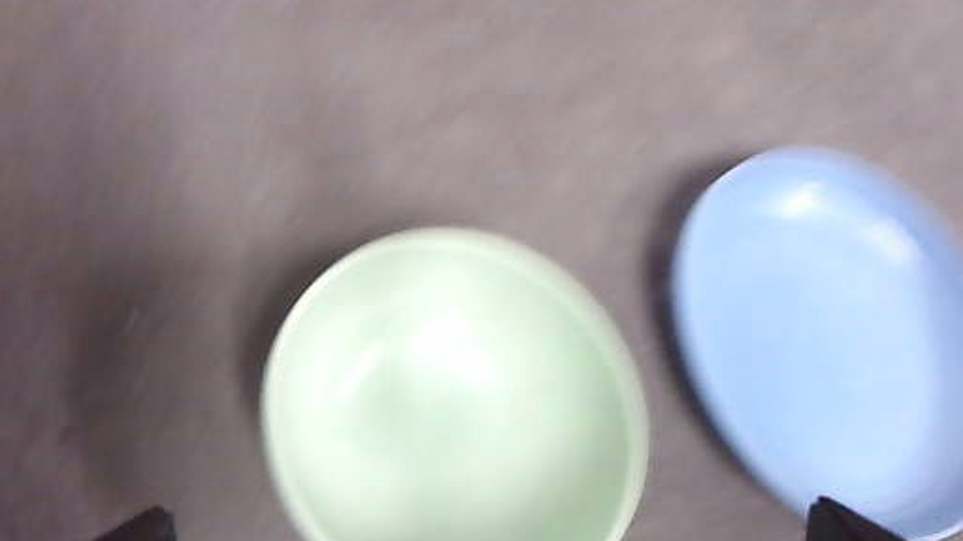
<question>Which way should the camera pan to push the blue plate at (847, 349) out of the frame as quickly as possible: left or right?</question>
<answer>Left</answer>
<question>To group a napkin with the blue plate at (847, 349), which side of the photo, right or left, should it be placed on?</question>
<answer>Right</answer>
